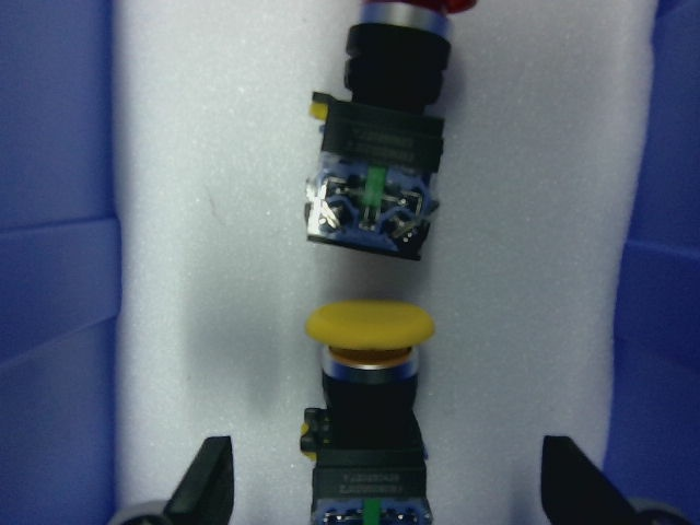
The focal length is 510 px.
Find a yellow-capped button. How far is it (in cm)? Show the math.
Location: (353, 325)
Endpoints: (306, 324), (433, 324)
Apparent span = 433 - 306 = 127 px
True span ≈ 4.0 cm
Distance from the camera = focal length × true span / apparent span = 510 × 4.0 / 127 = 16.1 cm
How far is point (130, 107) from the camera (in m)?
0.165
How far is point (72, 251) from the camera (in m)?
0.144
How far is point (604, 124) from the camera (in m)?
0.166
